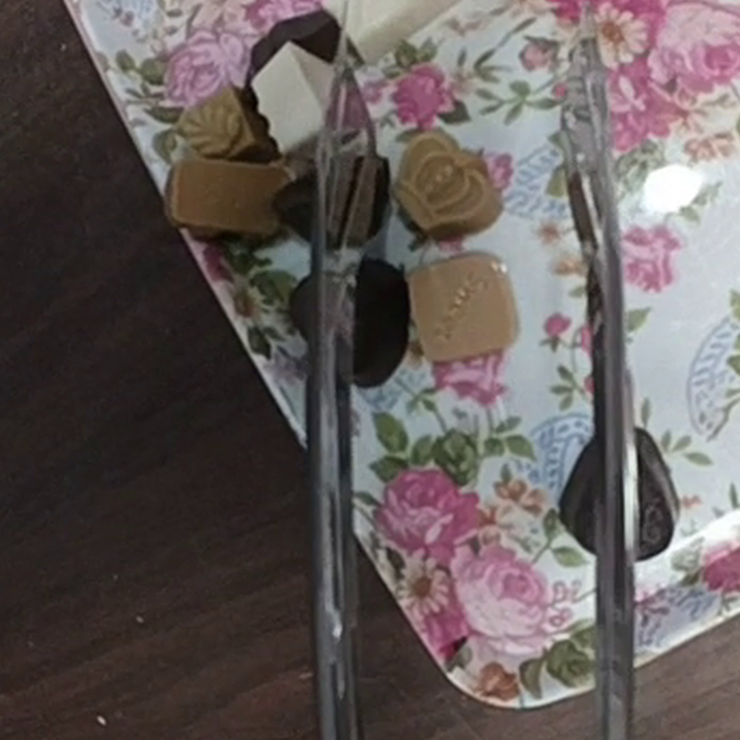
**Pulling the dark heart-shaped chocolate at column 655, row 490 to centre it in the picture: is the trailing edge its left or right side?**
right

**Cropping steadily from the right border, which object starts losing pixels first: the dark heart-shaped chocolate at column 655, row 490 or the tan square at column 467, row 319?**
the dark heart-shaped chocolate

